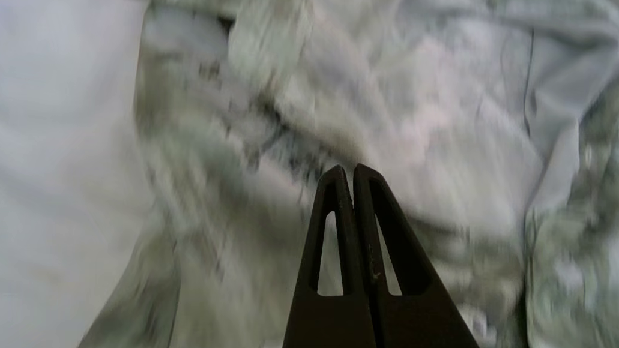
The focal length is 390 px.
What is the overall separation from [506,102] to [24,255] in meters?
0.29

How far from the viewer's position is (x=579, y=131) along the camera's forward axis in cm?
24.7

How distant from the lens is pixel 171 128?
0.18 m

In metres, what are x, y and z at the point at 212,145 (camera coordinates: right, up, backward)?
(-0.043, 0.013, -0.177)

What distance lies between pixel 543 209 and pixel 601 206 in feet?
0.13

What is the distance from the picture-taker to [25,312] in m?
0.18

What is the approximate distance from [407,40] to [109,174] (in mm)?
183

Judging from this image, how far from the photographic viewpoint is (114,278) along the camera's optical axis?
19.5 cm

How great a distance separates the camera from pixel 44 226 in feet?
0.63

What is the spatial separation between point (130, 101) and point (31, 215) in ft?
0.25

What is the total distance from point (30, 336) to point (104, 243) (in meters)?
0.05

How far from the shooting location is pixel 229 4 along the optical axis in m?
0.20

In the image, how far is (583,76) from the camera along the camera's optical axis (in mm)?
249

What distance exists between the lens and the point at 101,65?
0.714 feet

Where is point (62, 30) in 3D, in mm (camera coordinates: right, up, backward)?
(-134, 78, -217)

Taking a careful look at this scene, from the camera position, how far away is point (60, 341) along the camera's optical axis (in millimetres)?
184

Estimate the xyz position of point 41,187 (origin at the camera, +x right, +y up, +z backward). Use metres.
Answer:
(-0.135, -0.007, -0.197)

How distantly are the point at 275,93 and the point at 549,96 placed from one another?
18.1cm
